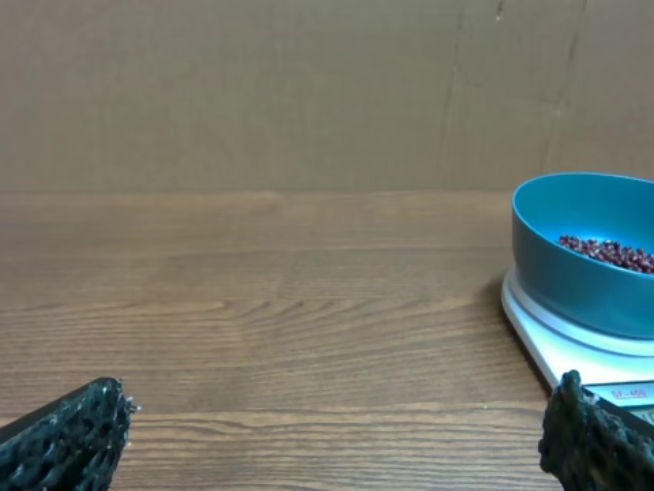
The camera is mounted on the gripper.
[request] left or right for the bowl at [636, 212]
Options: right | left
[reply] right
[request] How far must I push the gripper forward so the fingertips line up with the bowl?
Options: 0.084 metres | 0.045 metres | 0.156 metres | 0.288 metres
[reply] 0.288 metres
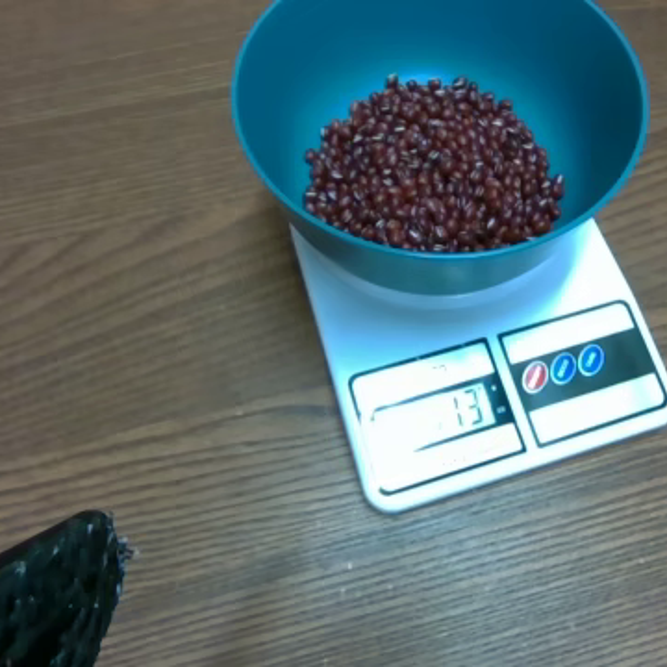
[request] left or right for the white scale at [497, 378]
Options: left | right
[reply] right
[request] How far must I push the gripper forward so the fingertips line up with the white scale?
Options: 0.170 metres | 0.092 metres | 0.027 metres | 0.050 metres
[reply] 0.170 metres
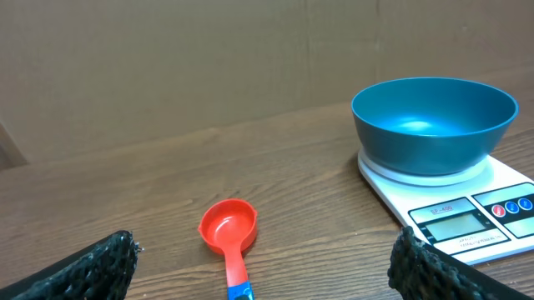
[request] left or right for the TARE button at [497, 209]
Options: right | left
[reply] right
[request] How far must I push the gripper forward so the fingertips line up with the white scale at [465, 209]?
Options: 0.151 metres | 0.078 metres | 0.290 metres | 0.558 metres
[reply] 0.151 metres
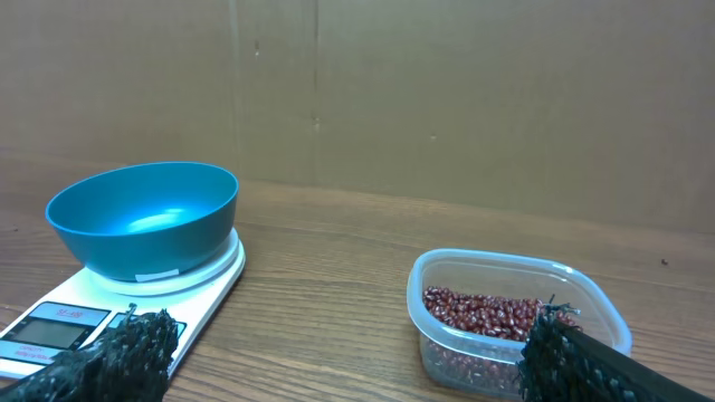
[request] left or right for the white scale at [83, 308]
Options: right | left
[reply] left
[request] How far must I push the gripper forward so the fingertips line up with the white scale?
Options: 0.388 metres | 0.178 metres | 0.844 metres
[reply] 0.178 metres
